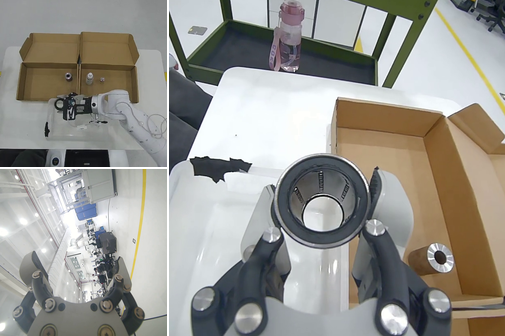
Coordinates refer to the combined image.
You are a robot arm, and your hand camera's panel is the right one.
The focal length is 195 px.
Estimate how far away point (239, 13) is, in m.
1.705
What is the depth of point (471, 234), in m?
0.283
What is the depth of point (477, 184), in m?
0.314
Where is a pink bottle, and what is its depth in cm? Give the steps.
Position in the image: (288, 35)
Edge pixels: (273, 34), (301, 37)
Apparent size = sqrt((301 - 273)**2 + (37 - 34)**2) = 28 px
Real size ~ 10.0 cm
Distance from the camera = focal length * real size / apparent size = 195 * 10.0 / 28 = 69.6 cm
